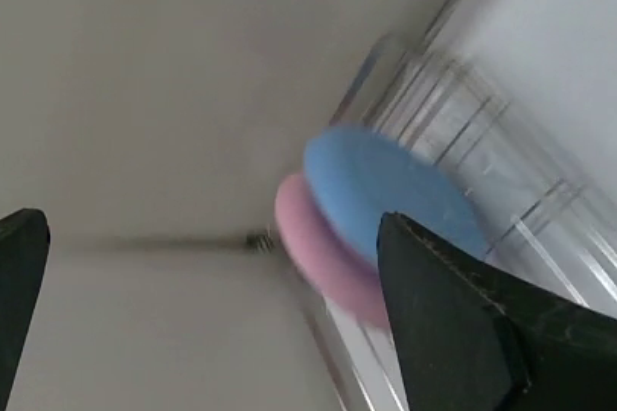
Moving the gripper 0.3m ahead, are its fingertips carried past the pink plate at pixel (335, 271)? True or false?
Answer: True
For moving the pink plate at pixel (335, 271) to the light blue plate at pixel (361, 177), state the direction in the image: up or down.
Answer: Up
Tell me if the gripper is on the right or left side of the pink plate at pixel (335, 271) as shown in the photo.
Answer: Left
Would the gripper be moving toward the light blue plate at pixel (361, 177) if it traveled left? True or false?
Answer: False
